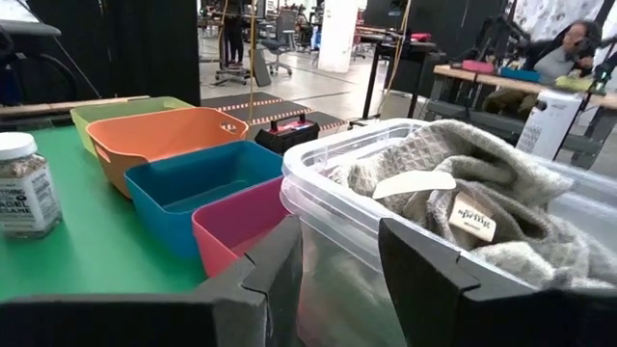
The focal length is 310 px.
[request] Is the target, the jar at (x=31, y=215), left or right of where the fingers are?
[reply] left
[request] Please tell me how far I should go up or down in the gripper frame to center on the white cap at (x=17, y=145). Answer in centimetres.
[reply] Go 2.4 cm down.
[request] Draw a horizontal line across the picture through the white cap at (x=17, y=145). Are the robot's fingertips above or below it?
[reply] In the picture, the robot's fingertips are below the white cap at (x=17, y=145).
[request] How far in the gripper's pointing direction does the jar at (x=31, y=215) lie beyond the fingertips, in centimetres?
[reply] 19.5 cm more.
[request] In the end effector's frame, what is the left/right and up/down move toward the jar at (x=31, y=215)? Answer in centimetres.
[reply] Aligning the claw with the jar at (x=31, y=215) in the gripper's frame takes 31.0 cm to the left and 10.0 cm down.
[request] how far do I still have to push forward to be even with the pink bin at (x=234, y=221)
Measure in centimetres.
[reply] 21.4 cm from the fingertips.
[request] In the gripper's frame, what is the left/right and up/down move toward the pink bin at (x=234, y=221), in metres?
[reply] The alignment correction needed for the pink bin at (x=234, y=221) in the gripper frame is 0.099 m to the left and 0.117 m down.
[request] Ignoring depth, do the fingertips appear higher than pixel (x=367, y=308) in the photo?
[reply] Yes.
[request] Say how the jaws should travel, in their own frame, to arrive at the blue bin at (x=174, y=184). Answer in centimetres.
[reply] Move 19.8 cm to the left, 10.5 cm down and 29.4 cm forward.
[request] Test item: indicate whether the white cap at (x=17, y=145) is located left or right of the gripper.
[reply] The answer is left.
